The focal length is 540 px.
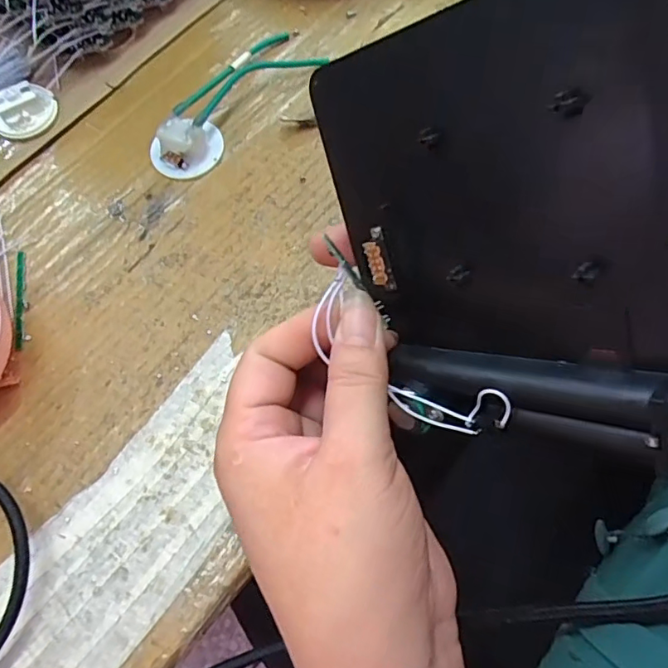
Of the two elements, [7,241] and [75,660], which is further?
[7,241]

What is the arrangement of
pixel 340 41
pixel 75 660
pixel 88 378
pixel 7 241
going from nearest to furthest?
pixel 75 660, pixel 88 378, pixel 7 241, pixel 340 41

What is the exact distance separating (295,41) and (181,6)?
0.270ft

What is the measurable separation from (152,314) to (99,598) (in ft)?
0.437

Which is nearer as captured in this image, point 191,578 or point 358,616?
point 358,616

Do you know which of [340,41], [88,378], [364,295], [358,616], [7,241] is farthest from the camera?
[340,41]

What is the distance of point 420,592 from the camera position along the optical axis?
0.154m

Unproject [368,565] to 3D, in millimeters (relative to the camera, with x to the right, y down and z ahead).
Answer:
(9, 62, 145)

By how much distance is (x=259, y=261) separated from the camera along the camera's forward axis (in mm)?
291

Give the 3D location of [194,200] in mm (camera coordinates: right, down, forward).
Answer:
(-79, -76, 306)

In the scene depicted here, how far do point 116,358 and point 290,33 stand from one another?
0.236 m

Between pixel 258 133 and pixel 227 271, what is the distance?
0.304ft

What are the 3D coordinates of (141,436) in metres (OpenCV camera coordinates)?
(-0.092, 0.049, 0.257)

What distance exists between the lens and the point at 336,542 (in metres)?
0.148

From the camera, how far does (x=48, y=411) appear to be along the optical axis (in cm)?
26.2

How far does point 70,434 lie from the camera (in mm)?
257

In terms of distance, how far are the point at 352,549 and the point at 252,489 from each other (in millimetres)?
38

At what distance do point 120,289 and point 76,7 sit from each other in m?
0.171

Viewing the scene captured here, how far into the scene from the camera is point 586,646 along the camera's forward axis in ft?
0.508

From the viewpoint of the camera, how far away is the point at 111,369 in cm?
27.0

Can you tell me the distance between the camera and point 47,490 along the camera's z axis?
0.248 m

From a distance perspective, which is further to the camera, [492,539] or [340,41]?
[340,41]

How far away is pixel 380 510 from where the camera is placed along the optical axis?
5.94 inches
